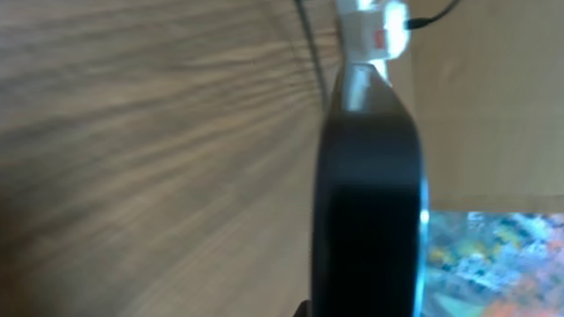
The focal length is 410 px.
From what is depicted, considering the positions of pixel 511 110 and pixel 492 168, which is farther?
pixel 492 168

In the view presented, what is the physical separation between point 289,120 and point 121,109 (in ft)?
0.49

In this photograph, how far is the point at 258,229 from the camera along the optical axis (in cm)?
25.6

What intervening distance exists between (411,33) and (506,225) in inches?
18.66

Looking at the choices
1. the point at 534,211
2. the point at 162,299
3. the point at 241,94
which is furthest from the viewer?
the point at 534,211

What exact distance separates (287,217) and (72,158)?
0.17 meters

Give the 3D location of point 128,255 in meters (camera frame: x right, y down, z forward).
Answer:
(-0.060, 0.039, 0.168)

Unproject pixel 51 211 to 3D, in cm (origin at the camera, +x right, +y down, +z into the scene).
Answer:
(-7.4, 1.7, 14.2)

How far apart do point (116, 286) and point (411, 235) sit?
14.5cm

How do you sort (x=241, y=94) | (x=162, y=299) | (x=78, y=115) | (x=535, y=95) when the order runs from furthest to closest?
(x=535, y=95) → (x=241, y=94) → (x=162, y=299) → (x=78, y=115)

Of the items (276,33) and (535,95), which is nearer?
(276,33)

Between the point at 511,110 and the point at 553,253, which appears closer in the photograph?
the point at 511,110

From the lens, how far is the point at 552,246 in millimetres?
843

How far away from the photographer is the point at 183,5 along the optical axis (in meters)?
0.20

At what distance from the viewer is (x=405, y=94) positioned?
0.75 meters

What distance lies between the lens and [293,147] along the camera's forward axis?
0.999ft

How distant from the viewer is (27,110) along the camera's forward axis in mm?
137

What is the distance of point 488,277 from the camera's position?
923mm

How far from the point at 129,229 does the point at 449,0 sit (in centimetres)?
77.8

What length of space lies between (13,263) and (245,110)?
14.4 cm

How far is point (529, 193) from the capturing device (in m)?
0.81

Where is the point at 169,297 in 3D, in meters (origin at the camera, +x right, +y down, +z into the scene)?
(-0.049, 0.062, 0.187)

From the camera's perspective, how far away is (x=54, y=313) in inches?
5.54
